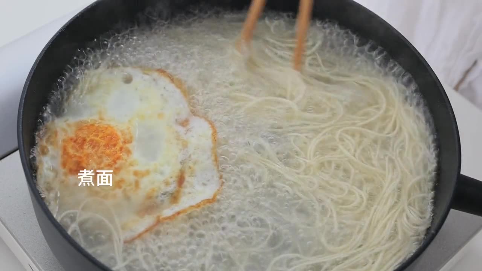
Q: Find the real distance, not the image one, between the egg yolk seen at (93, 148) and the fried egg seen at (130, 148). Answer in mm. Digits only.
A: 21
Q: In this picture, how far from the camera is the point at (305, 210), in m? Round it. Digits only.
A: 0.44
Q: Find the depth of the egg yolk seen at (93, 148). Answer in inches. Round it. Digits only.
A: 17
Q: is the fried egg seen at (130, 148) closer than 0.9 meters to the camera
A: yes
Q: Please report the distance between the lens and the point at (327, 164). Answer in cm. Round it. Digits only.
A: 46
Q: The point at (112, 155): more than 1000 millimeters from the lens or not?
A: no
